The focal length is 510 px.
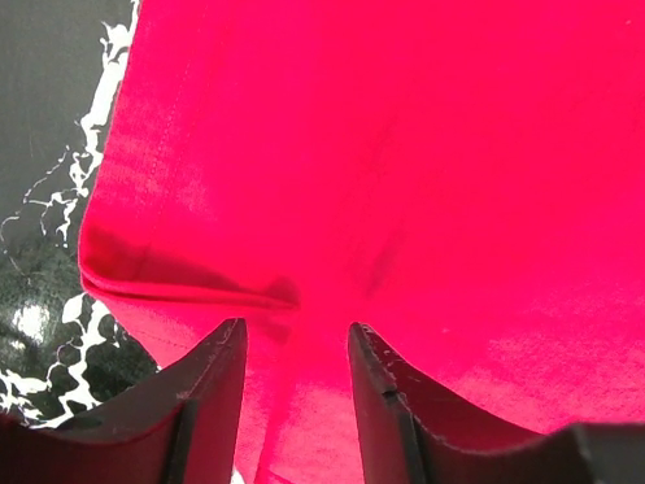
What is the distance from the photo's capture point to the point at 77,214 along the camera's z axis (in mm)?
169

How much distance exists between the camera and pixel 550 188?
0.13m

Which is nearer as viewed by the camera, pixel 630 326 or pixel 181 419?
pixel 181 419

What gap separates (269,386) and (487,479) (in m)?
0.14

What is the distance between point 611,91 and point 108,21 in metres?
0.13

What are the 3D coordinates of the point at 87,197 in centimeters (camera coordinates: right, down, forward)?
(-7.8, -1.5, 16.6)

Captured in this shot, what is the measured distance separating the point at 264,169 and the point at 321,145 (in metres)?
0.02

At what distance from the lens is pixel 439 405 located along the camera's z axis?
86 millimetres

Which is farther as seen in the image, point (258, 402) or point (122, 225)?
point (258, 402)

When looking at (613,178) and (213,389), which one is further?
(613,178)

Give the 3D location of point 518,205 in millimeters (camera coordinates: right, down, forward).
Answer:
(52, -9, 137)

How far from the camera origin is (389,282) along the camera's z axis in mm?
153

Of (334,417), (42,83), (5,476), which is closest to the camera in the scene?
(5,476)

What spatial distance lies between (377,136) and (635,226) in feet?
0.23

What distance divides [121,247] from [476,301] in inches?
4.46

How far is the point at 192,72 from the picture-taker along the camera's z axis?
0.14 metres

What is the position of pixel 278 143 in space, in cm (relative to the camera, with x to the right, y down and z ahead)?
(-1.2, -2.7, 14.3)

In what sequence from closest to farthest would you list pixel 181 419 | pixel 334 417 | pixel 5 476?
1. pixel 5 476
2. pixel 181 419
3. pixel 334 417

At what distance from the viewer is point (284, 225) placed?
0.500 feet

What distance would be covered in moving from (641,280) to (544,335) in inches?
1.15

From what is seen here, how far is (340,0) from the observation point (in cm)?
12.6

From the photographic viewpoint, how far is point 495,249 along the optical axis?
143 millimetres

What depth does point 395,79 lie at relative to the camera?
131 millimetres
